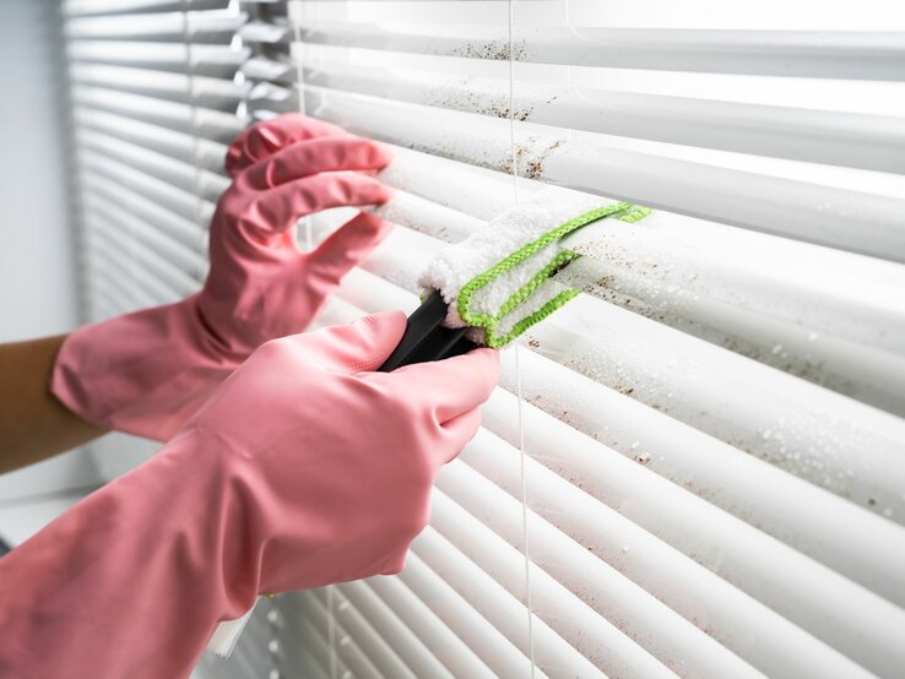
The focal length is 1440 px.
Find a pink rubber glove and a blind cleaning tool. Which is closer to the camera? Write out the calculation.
Pink rubber glove: at (237, 282), depth ≈ 65.7 cm
Blind cleaning tool: at (491, 292), depth ≈ 49.0 cm
Depths: 49.0 < 65.7
Closer: blind cleaning tool
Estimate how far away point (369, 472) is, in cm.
49.6
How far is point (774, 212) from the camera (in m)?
0.437
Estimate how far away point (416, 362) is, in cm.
51.6
